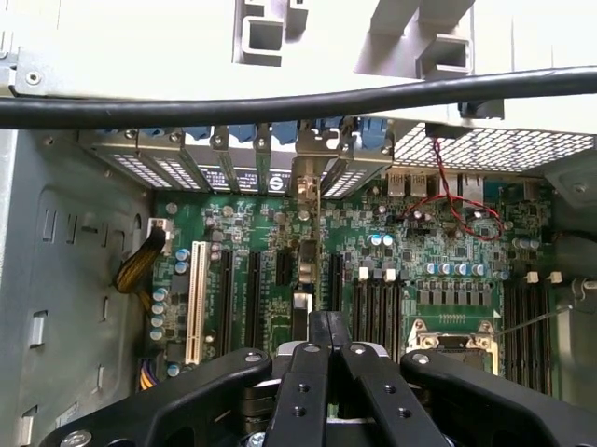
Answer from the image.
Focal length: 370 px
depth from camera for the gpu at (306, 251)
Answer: 22.0cm.
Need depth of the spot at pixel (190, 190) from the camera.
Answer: 27.4cm.
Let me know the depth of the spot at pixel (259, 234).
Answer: 28.2cm.
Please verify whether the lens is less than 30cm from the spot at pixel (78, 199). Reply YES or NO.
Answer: YES.
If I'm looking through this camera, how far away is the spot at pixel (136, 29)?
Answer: 30.5cm.
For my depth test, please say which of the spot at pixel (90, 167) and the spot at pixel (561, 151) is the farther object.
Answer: The spot at pixel (561, 151).
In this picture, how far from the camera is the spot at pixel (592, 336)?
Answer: 27.0cm.
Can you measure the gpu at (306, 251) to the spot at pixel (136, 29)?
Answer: 24.4cm.
